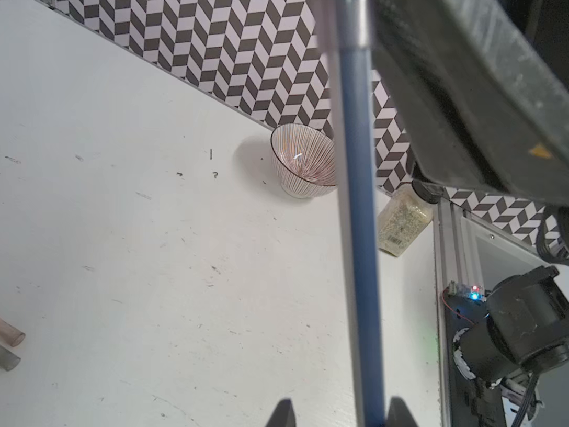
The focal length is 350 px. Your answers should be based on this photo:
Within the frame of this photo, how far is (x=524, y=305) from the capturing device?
32.1cm

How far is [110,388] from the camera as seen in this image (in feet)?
0.953

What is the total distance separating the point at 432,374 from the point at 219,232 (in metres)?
0.294

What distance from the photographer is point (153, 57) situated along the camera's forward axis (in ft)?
2.095

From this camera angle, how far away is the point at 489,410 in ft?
1.223

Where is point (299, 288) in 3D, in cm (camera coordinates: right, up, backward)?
(2.1, -8.2, -41.0)

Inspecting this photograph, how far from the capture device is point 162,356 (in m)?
0.316

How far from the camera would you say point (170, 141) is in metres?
0.483

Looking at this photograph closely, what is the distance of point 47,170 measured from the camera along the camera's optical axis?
39.3cm

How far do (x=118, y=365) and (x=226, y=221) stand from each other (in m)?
0.181

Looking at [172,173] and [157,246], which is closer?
[157,246]

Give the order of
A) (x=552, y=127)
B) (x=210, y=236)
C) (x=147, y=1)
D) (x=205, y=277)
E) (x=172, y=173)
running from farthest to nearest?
1. (x=147, y=1)
2. (x=172, y=173)
3. (x=210, y=236)
4. (x=205, y=277)
5. (x=552, y=127)

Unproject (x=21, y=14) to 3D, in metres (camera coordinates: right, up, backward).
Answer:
(-0.347, 0.249, -0.516)

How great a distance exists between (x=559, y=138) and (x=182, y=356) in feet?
1.058

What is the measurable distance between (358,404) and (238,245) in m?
0.349

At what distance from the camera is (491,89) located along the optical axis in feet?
0.196

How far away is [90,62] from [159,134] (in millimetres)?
144

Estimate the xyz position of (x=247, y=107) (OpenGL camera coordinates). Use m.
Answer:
(-0.062, 0.183, -0.662)

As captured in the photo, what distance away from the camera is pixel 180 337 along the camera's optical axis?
0.331 m

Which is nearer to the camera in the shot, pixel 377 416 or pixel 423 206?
pixel 377 416

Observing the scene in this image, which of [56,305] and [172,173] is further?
[172,173]

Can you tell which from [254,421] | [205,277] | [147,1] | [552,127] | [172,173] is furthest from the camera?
[147,1]

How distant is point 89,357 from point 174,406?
7.6 centimetres
